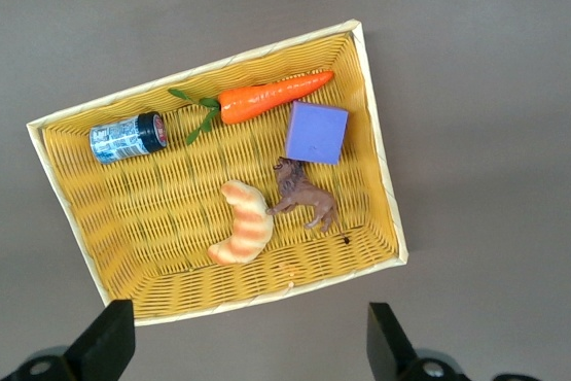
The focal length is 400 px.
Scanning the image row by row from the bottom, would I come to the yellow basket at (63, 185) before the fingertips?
No
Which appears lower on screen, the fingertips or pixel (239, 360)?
Pixel (239, 360)
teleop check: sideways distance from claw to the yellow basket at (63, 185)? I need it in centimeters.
Left: 24.5 centimeters
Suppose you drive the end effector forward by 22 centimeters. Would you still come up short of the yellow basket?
Yes
